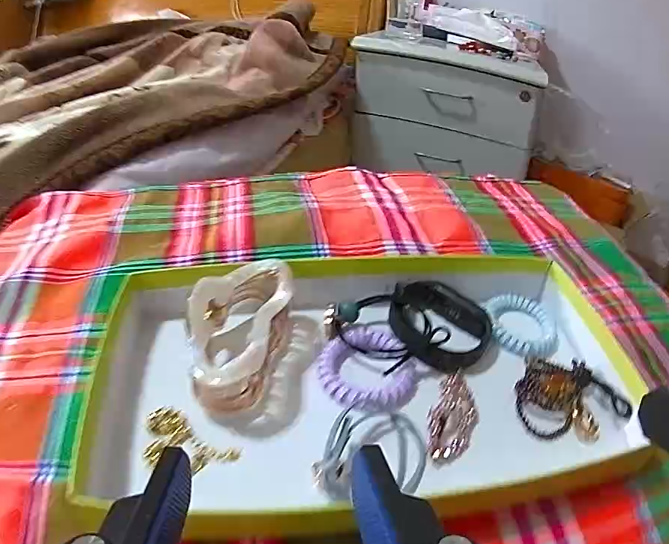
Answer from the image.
How far into the scene is point (159, 415), counting from the camera in cm? Answer in a sentence.
The photo places point (159, 415) at a depth of 20.4 cm.

Which of point (441, 270) and point (385, 148) is the camera farther from? Answer in a sentence.
Comparing point (441, 270) with point (385, 148), the object at greater depth is point (385, 148).

Compute the depth difference, point (431, 261) minus point (121, 485). I need it in cm. Answer in a sentence.
With point (121, 485) set to zero depth, point (431, 261) sits at 11.2 cm.

Between point (635, 466) and point (176, 298), which is at greater depth? Answer in a sentence.
Between point (635, 466) and point (176, 298), the more distant from the lens is point (176, 298).

Using depth, how far is point (635, 466) from point (431, 261) in cm? Answer in a sentence.
Taking depth into account, point (635, 466) and point (431, 261) are 17.1 cm apart.

How far is point (385, 148) away from point (121, 485) in cm? Answer in a sentence.
Measured point to point, point (385, 148) and point (121, 485) are 91.2 cm apart.

Please compute the straight-line distance between point (159, 415) and point (441, 270). I need it in cm. Answer in a sentence.
The distance separating point (159, 415) and point (441, 270) is roughly 18.7 cm.

